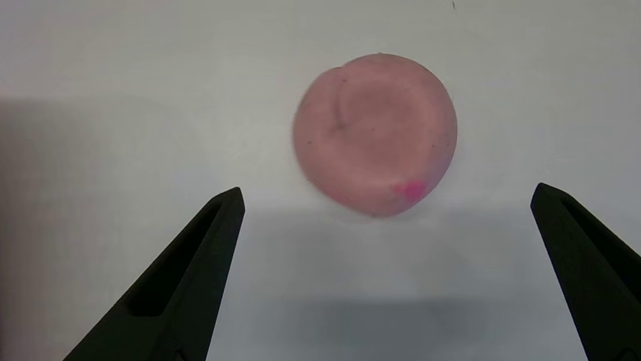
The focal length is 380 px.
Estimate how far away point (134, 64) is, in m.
0.219
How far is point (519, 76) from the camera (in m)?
0.226
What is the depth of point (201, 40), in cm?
22.0
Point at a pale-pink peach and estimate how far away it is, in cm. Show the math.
Position in the image: (376, 128)
Opposite edges: (340, 202), (411, 60)
Size in the image = √((411 - 340)² + (202 - 60)²) = 159 px
Physical size ≈ 8.0 cm
Distance from the camera = focal length × physical size / size in the image = 380 × 8.0 / 159 = 19.1 cm
